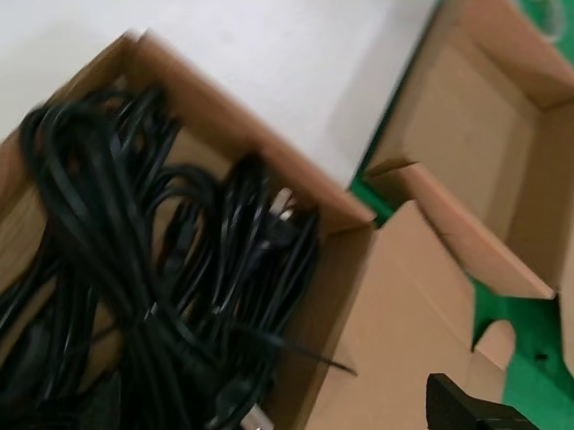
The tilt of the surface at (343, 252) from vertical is 14 degrees.
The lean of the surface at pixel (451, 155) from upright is 89 degrees.
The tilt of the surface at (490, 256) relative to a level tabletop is 90 degrees.
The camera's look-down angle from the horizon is 58 degrees.
